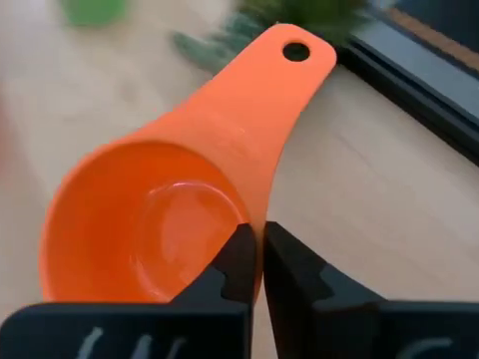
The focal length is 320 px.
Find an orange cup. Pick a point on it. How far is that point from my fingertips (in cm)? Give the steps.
Where the fingertips would meet: pixel (253, 235), depth ≈ 10.9 cm
Orange cup: pixel (155, 199), depth ≈ 14.0 cm
Ahead = object depth − fingertip depth = 14.0 − 10.9 = 3.1 cm
Right of the fingertips ≈ -3.9 cm
Down from the fingertips ≈ -1.0 cm
Total distance = √(ahead² + right² + down²) = √(3.1² + (-3.9)² + (-1.0)²) = 5.1 cm
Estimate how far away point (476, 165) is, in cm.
24.9
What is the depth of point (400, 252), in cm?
22.5
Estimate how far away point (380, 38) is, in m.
0.303
